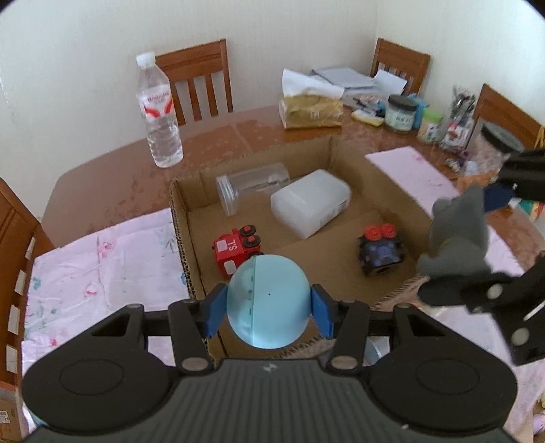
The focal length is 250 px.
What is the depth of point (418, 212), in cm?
24.7
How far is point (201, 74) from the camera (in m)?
0.963
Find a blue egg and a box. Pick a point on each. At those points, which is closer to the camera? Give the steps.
Blue egg: at (268, 302), depth ~ 13.1 cm
Box: at (191, 269), depth ~ 22.8 cm
Depths: 13.1 < 22.8
Closer to the camera: blue egg
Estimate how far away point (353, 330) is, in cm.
7.7
